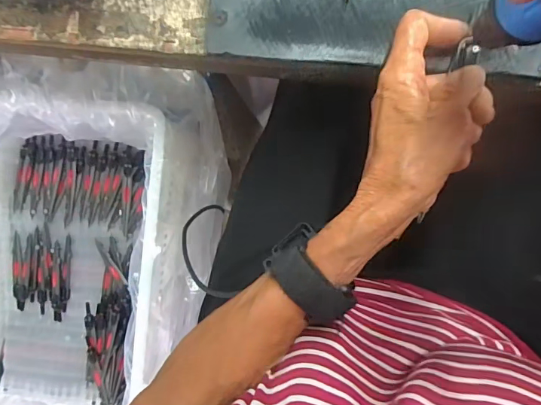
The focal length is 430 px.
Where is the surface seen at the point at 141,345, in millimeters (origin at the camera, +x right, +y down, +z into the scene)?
(-145, 161, 464)

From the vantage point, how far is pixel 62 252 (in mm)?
648

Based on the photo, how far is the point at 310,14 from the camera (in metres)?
0.29

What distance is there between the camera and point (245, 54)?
29.8 cm

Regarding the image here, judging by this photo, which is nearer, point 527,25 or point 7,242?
point 527,25

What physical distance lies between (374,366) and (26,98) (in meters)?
0.42

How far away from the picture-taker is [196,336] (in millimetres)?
275

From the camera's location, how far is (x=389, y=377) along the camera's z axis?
0.28 metres

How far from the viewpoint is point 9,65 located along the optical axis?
1.462 feet

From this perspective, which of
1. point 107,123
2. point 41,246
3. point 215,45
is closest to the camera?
point 215,45

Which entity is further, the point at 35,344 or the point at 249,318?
the point at 35,344

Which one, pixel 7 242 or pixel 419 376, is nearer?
pixel 419 376

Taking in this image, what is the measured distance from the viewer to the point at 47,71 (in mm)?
475

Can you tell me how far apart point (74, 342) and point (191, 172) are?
34.5 cm

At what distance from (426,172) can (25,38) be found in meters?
0.30

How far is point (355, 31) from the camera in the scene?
292 mm

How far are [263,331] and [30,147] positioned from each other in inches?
21.47

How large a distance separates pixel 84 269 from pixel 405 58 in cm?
57.2

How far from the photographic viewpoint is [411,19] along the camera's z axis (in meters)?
0.26

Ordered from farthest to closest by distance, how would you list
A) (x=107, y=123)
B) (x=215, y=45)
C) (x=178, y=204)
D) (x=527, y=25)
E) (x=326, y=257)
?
(x=178, y=204) → (x=107, y=123) → (x=215, y=45) → (x=326, y=257) → (x=527, y=25)

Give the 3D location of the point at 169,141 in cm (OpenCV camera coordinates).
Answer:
(-11.2, -6.6, 46.8)

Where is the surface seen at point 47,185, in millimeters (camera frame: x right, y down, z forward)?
(-347, -26, 640)

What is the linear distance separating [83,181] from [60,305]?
7.97 inches
